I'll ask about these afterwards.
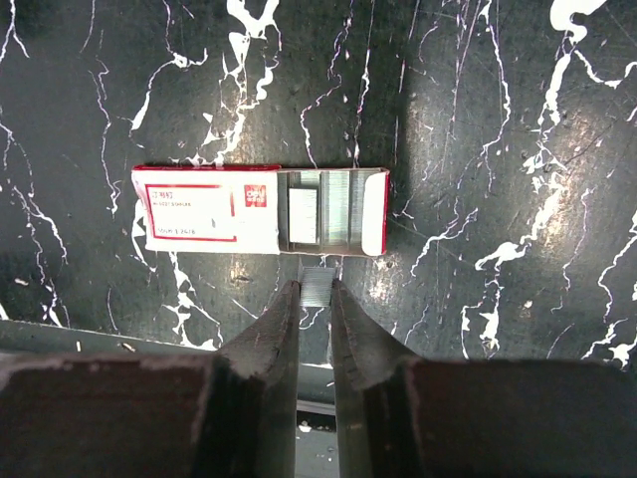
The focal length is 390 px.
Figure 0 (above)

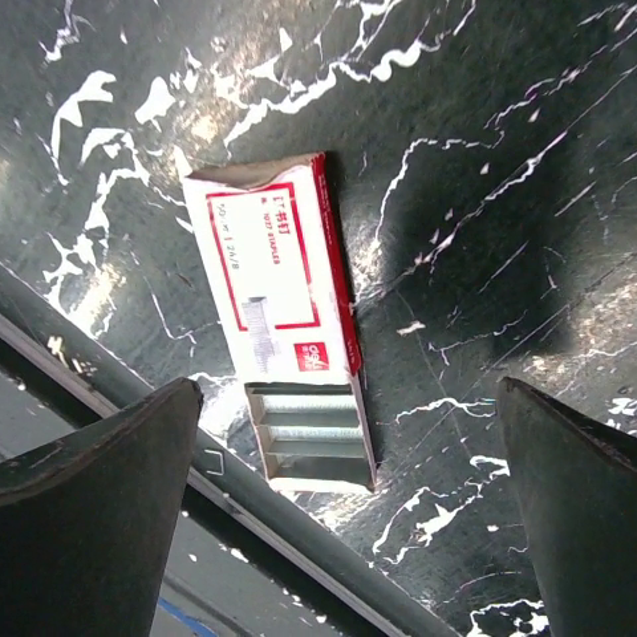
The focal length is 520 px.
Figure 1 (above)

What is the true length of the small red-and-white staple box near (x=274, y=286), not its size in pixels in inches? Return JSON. {"estimate_in": 4.4}
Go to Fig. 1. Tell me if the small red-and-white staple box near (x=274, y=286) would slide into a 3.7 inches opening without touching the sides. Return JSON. {"estimate": true}
